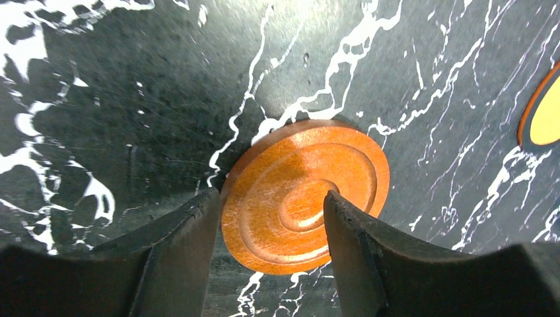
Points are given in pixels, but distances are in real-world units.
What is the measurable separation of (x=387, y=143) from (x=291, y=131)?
7.1cm

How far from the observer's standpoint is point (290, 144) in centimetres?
15.0

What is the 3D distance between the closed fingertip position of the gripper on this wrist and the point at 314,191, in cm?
3.3

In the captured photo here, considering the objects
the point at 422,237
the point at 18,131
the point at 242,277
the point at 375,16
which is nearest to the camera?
the point at 18,131

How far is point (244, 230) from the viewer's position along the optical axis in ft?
0.553

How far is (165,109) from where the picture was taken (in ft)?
0.429

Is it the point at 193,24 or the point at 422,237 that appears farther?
the point at 422,237

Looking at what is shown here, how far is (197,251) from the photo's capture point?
0.358 feet

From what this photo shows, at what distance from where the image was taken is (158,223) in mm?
97

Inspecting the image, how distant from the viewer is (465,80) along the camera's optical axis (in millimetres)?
177

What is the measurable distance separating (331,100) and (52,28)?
125 millimetres

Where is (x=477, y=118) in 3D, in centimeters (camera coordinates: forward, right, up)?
(19.7, 14.1, 3.0)

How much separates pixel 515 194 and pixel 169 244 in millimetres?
312

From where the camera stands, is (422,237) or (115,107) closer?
(115,107)

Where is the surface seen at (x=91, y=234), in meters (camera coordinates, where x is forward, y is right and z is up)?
(0.150, -0.098, -0.039)

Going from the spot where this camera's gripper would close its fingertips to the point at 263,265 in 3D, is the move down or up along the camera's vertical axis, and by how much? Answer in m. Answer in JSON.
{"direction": "down", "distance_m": 0.051}

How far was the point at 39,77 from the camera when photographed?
110 millimetres

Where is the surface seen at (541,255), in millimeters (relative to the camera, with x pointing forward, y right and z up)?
(34, 32, -11)

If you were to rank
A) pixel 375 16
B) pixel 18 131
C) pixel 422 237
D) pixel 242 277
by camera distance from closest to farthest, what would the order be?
pixel 18 131
pixel 375 16
pixel 242 277
pixel 422 237

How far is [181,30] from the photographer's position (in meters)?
0.117

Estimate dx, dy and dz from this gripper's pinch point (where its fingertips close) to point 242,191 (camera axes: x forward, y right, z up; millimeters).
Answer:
(6, -15, 1)

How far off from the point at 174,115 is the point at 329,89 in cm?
8.0

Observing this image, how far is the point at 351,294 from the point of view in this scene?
0.318 ft

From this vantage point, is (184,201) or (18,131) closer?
(18,131)

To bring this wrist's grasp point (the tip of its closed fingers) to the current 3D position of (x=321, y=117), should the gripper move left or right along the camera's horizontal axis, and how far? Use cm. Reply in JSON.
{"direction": "right", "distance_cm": 2.8}

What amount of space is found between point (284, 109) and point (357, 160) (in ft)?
0.180

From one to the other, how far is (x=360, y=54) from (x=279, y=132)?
5.8 centimetres
